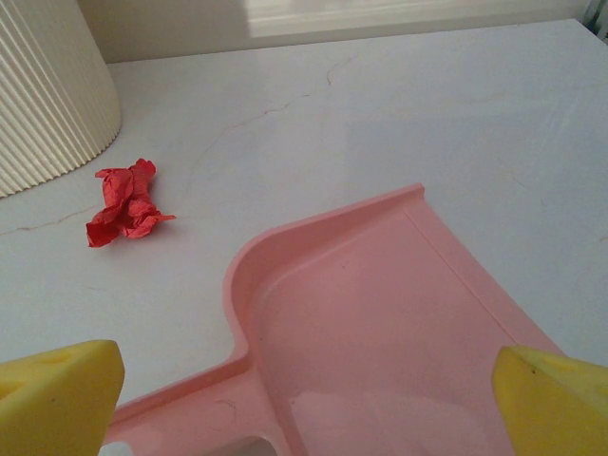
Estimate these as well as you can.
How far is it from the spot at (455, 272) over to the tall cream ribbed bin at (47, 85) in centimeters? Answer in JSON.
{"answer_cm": 26.4}
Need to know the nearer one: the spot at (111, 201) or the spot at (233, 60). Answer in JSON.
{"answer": "spot at (111, 201)"}
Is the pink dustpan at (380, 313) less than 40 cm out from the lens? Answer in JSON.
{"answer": true}
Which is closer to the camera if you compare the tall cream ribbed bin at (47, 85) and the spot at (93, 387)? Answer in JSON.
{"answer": "spot at (93, 387)"}
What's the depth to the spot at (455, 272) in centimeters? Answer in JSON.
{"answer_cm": 18.9}
